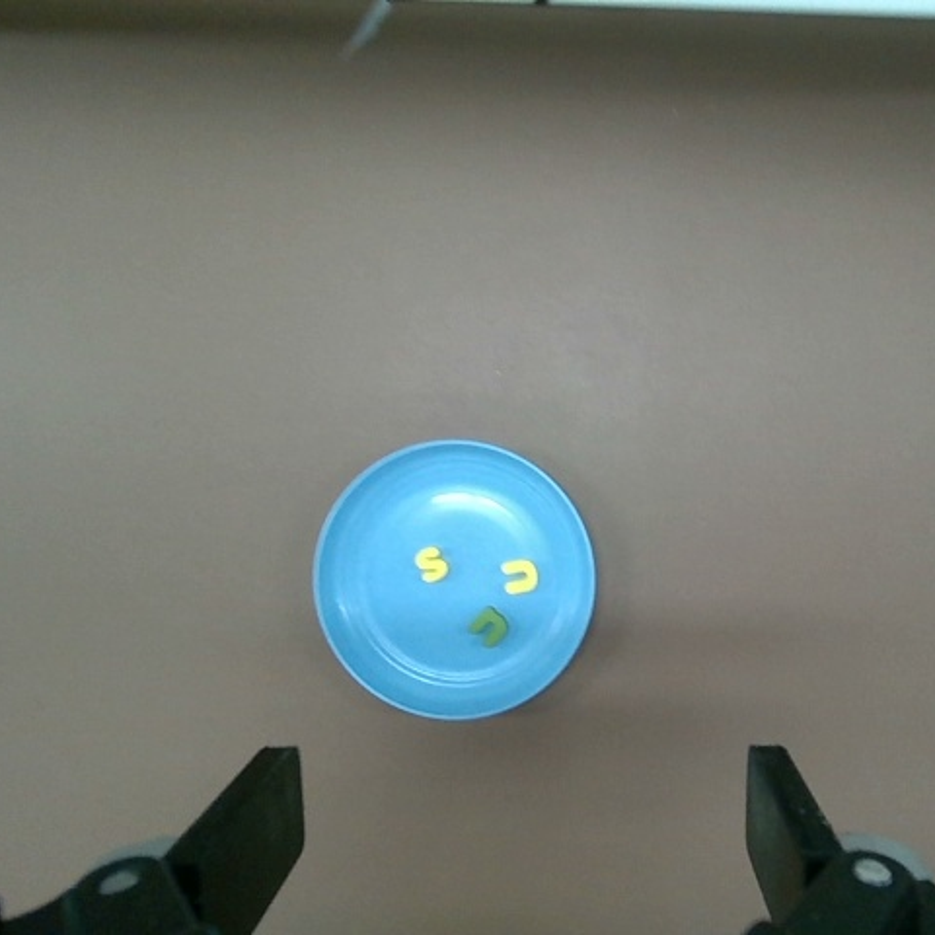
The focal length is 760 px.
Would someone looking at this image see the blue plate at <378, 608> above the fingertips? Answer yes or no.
Yes.
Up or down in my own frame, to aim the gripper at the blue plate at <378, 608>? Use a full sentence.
To aim directly at the blue plate at <378, 608>, the end effector must shift, in its own frame, down.
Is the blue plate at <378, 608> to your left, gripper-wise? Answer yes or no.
yes
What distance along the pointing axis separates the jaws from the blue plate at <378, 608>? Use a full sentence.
Ignoring sideways offset, the blue plate at <378, 608> is ahead of the fingertips along the tool axis by 37.9 centimetres.
